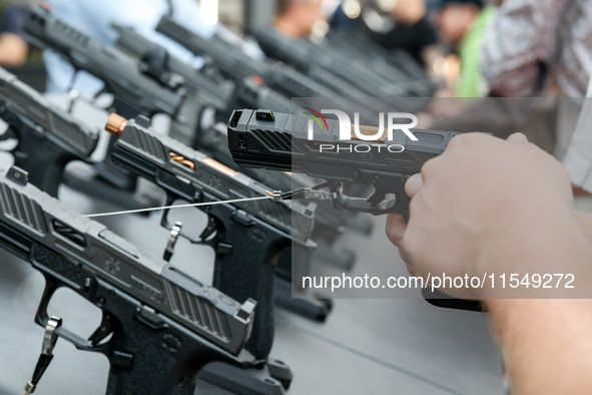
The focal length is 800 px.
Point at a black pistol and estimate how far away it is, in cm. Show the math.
Location: (339, 163)
Edge pixels: (230, 117), (479, 304)
Apparent size = √((479 − 230)² + (304 − 117)²) = 311 px
Real size ≈ 19.4 cm
Distance from the camera = focal length × real size / apparent size = 800 × 19.4 / 311 = 49.9 cm
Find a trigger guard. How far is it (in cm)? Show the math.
Location: (364, 205)
Edge pixels: (333, 203), (393, 207)
Apparent size = √((393 − 333)² + (207 − 203)²) = 60 px
Real size ≈ 3.8 cm
Distance from the camera = focal length × real size / apparent size = 800 × 3.8 / 60 = 50.7 cm
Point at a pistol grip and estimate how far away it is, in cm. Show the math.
Location: (249, 275)
Edge pixels: (241, 223), (263, 357)
Apparent size = √((263 − 241)² + (357 − 223)²) = 136 px
Real size ≈ 11.6 cm
Distance from the camera = focal length × real size / apparent size = 800 × 11.6 / 136 = 68.2 cm
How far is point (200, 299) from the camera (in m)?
0.534
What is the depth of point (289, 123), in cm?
50.5
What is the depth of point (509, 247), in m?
0.394
